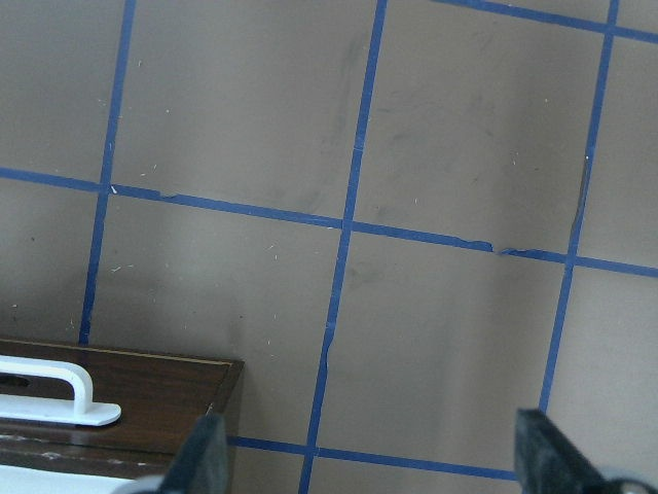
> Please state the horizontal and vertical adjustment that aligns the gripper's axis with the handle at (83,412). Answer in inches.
Left 7.8 in / down 3.3 in
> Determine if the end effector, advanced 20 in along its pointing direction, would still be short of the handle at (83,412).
No
